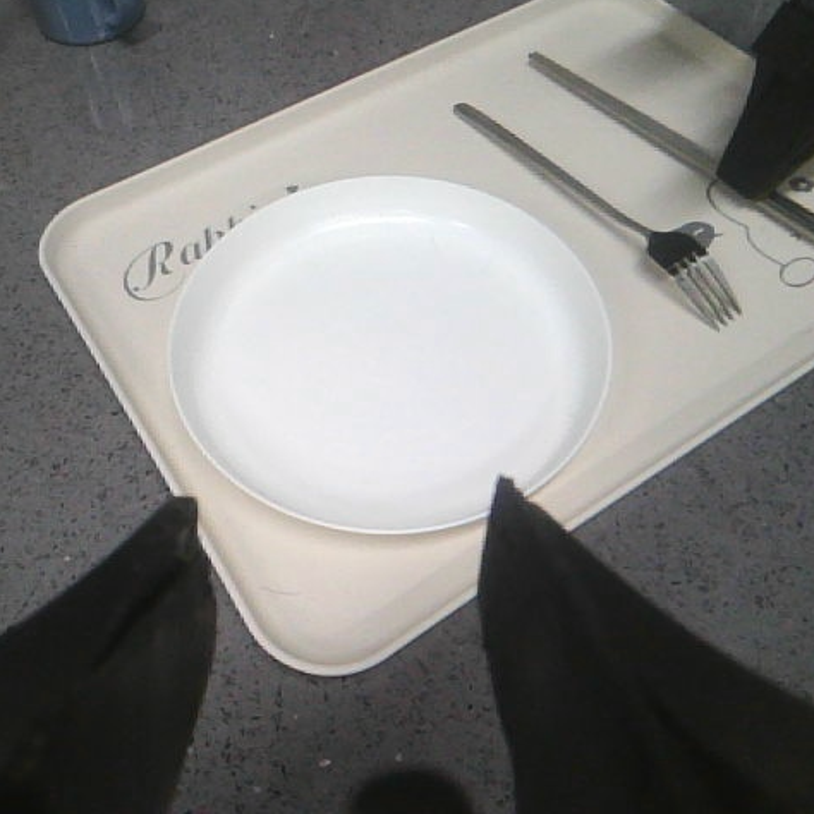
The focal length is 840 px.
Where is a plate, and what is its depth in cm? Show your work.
Pixel: (392, 351)
Edges: (169, 355), (610, 355)
Size in the image = 610 - 169 = 441 px
Physical size ~ 18.2 cm
Distance from the camera = focal length * physical size / size in the image = 840 * 18.2 / 441 = 34.7 cm
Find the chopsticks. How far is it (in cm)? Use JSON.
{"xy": [662, 139], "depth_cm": 43.6}
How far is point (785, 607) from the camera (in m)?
0.298
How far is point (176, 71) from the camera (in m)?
0.497
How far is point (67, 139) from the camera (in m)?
0.465
